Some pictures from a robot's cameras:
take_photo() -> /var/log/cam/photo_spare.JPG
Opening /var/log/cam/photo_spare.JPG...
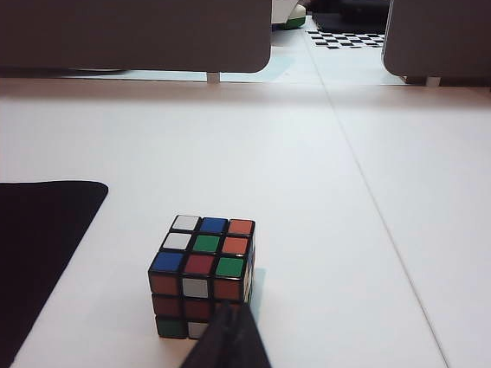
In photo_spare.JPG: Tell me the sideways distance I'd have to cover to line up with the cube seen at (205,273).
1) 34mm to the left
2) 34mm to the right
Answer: 1
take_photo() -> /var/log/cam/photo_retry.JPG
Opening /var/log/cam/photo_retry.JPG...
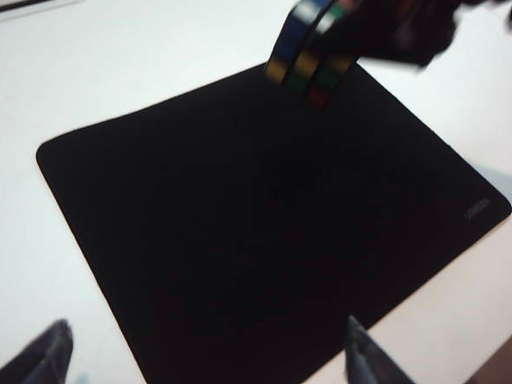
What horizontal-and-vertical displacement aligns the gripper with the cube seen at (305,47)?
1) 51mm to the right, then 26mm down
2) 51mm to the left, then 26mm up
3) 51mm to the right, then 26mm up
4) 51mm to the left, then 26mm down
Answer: 3
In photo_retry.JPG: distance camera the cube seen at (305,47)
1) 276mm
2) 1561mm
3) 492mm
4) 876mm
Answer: 1
